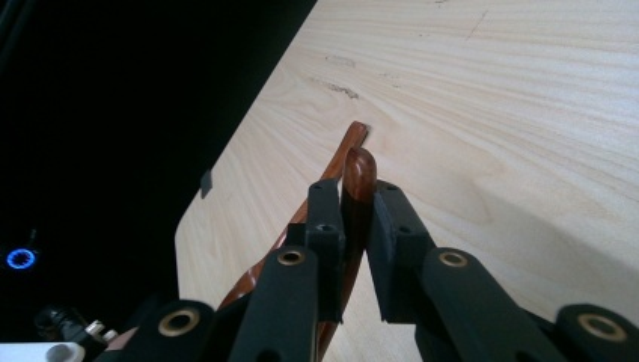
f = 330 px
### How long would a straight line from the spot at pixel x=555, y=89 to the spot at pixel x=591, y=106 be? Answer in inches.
0.7 in.

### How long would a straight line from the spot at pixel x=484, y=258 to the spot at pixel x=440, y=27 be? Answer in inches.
6.0 in.

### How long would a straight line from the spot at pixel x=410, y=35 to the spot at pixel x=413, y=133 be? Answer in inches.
3.4 in.

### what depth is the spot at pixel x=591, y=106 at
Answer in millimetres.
124 mm.

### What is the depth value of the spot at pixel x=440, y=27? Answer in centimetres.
20.9 cm.

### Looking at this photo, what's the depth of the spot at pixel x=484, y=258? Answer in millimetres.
130 mm.

